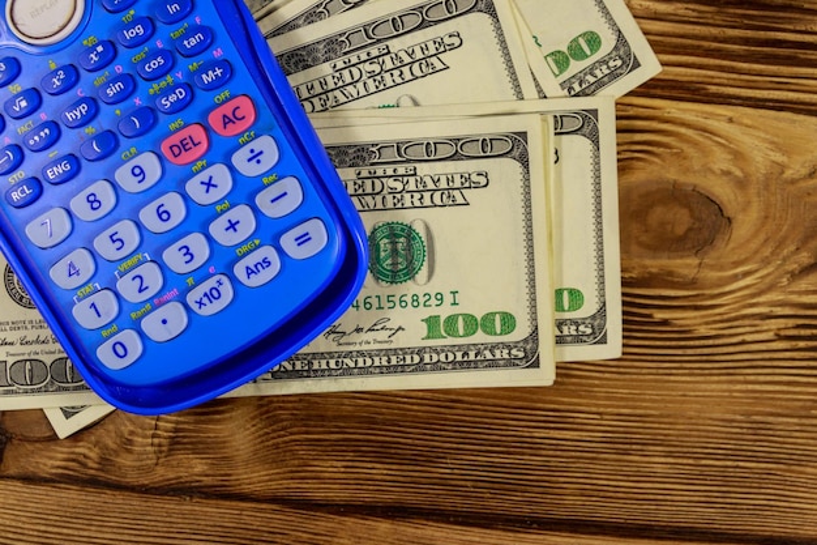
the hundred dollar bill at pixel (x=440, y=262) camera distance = 30.7cm
